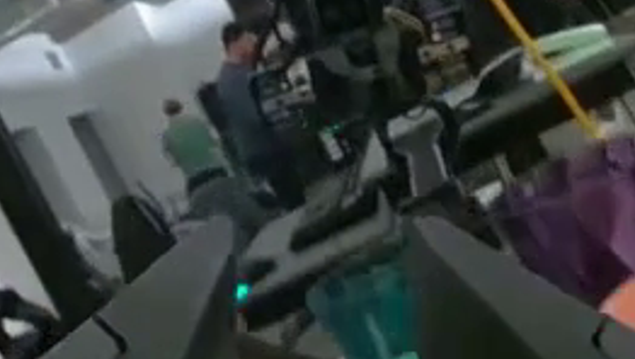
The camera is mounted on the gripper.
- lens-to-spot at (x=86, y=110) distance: 494 cm
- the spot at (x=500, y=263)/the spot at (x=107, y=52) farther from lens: the spot at (x=107, y=52)
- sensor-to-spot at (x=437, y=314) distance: 10 cm
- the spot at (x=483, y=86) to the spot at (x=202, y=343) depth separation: 114 cm
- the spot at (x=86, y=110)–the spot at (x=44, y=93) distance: 28 cm
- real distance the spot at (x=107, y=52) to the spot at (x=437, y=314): 516 cm
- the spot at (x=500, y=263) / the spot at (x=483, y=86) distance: 116 cm
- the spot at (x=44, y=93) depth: 487 cm
